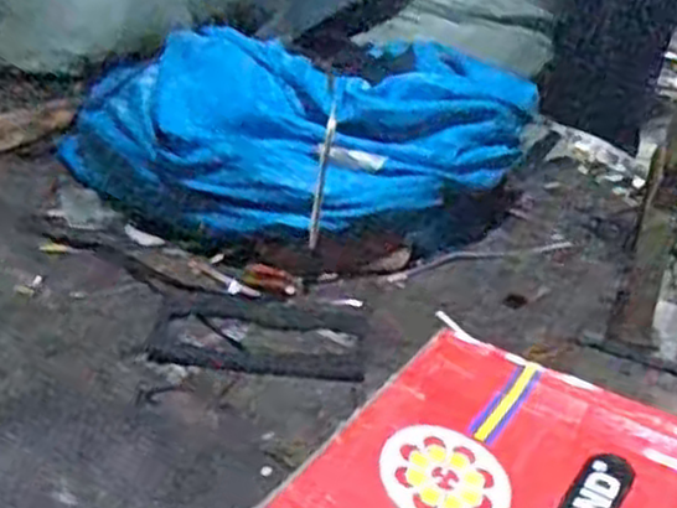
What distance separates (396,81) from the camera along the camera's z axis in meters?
1.383

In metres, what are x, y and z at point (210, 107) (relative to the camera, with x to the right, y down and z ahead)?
(-0.181, -0.207, 1.404)

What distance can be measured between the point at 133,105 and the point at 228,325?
0.376 metres

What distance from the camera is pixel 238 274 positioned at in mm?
1392

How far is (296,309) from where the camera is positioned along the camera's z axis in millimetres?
1354

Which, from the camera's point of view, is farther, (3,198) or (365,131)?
(3,198)

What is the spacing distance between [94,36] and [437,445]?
1826 mm

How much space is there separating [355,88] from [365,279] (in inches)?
10.78

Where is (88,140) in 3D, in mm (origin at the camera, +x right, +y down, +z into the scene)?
(-372, -168, 1482)

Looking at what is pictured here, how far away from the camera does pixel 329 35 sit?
1.674m

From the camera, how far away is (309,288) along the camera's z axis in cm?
137.4

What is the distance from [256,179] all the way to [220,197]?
61mm

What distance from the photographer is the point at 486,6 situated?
1.645 meters

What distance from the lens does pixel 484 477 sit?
0.476 metres

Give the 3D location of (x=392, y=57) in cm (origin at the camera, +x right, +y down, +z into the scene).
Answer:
(8.9, -31.8, 159.2)

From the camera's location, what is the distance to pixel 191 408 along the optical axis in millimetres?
1126

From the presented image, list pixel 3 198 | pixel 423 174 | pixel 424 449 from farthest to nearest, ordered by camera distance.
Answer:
pixel 3 198, pixel 423 174, pixel 424 449

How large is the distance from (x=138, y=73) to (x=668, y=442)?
3.729 feet

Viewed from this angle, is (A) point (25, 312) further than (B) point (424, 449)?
Yes

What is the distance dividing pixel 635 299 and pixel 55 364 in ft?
2.564

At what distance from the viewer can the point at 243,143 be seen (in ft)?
4.607

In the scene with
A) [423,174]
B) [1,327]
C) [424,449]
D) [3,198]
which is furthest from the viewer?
[3,198]
